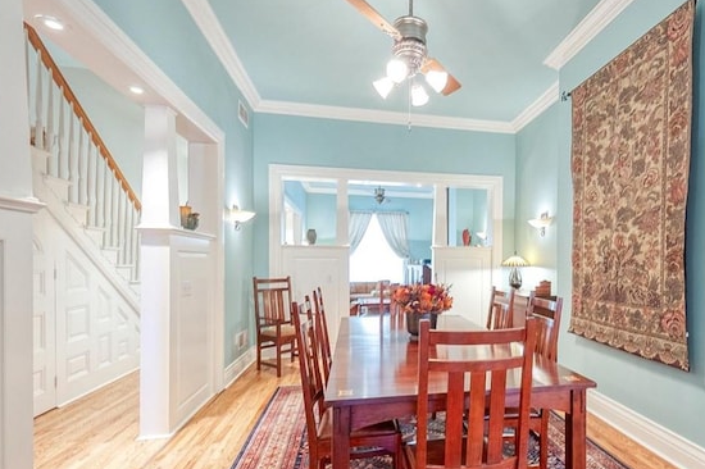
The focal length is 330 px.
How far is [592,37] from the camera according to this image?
2.76 meters

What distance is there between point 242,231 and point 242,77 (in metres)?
1.65

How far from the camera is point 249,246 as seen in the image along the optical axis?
4.08 m

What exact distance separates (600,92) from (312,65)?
2562 mm

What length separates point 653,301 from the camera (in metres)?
2.06

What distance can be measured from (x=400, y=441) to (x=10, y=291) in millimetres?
1615

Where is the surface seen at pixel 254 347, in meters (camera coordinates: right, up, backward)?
(-1.19, -1.39, -4.07)

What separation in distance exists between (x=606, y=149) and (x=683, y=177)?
0.68 metres

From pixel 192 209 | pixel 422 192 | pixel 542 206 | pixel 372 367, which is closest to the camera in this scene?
pixel 372 367

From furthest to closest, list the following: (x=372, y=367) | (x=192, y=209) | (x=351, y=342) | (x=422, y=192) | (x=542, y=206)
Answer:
1. (x=422, y=192)
2. (x=542, y=206)
3. (x=192, y=209)
4. (x=351, y=342)
5. (x=372, y=367)

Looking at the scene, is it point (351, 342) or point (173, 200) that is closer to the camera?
point (351, 342)

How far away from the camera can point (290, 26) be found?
2867mm

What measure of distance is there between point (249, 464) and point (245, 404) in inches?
35.5

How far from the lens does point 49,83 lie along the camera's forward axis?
319 centimetres

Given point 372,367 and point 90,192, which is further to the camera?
point 90,192

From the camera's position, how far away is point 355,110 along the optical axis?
443 centimetres

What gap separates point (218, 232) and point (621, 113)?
3.36 meters

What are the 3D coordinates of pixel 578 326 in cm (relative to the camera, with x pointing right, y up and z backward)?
(188, -77, -271)

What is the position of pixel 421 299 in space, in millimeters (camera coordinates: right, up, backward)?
(403, -383, -1935)

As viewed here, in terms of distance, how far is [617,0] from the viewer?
2.45 m

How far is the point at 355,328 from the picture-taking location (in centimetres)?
240

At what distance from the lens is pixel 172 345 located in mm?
2373

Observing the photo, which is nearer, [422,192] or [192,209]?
[192,209]
